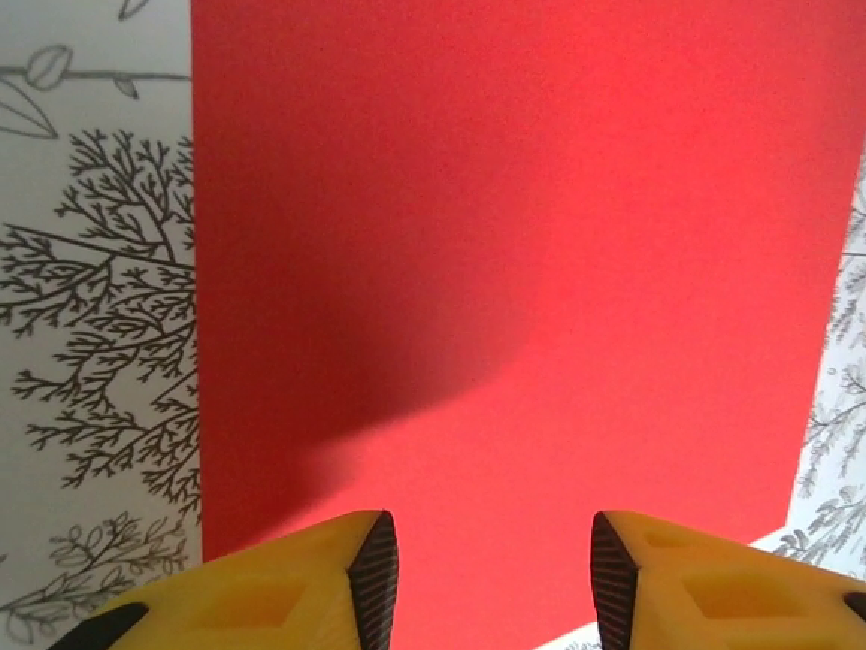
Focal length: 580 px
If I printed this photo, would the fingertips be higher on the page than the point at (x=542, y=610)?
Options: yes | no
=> yes
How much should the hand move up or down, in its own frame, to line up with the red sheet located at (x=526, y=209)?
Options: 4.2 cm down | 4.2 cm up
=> 4.2 cm up
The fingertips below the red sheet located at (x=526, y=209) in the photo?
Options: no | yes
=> yes
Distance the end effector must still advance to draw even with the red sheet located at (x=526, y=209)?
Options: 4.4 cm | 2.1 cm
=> 4.4 cm
